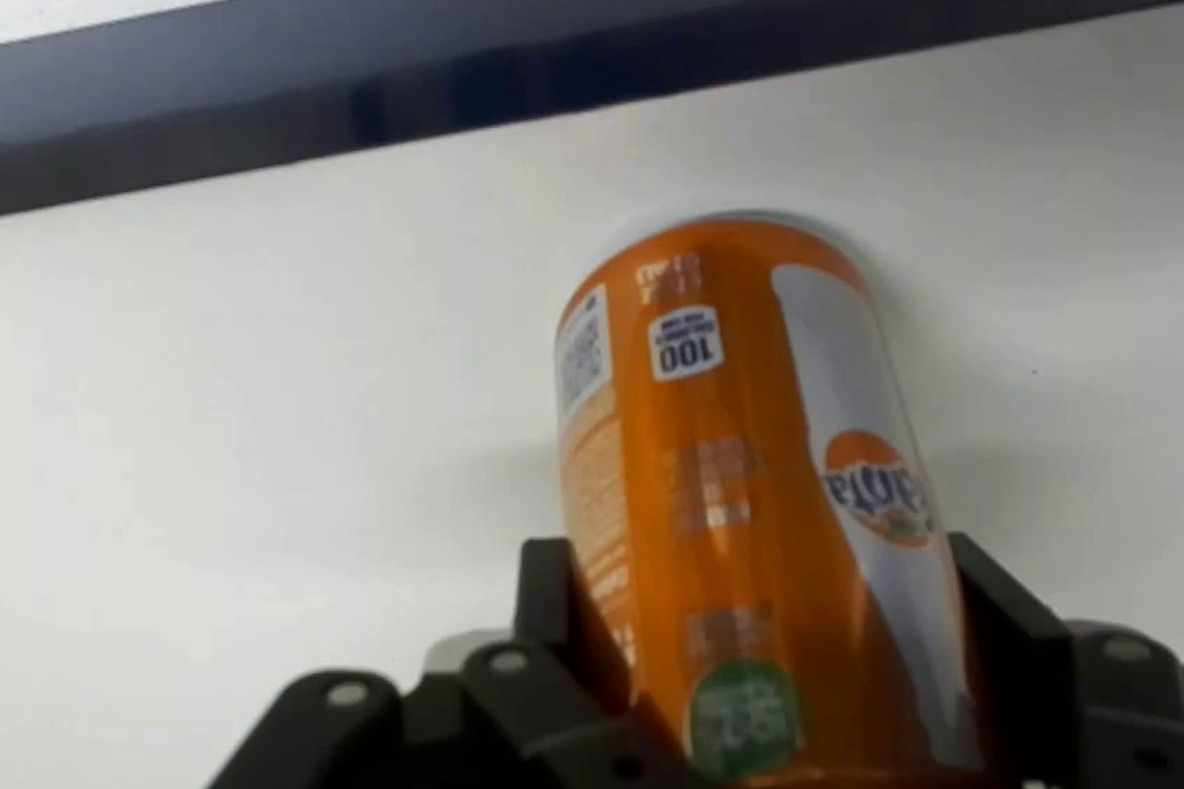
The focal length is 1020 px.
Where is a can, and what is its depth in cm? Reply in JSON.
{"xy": [770, 593], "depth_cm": 12.7}
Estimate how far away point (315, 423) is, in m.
0.201
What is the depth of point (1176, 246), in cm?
18.0
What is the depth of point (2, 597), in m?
0.234
